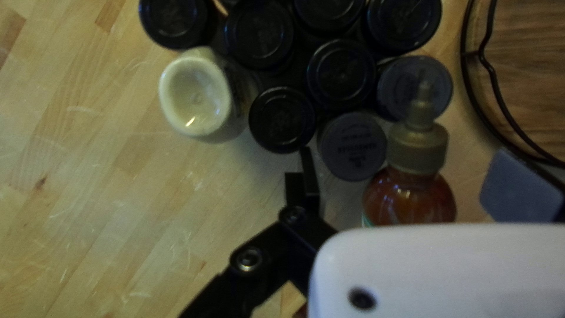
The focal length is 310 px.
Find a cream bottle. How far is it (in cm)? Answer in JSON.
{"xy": [197, 97], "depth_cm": 16.9}
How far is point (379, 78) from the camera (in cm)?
19.0
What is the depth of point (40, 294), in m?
0.356
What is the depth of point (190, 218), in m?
0.328
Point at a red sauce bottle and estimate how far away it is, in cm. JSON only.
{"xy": [408, 198], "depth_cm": 18.5}
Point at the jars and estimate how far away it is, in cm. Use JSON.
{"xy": [341, 73], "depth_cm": 18.9}
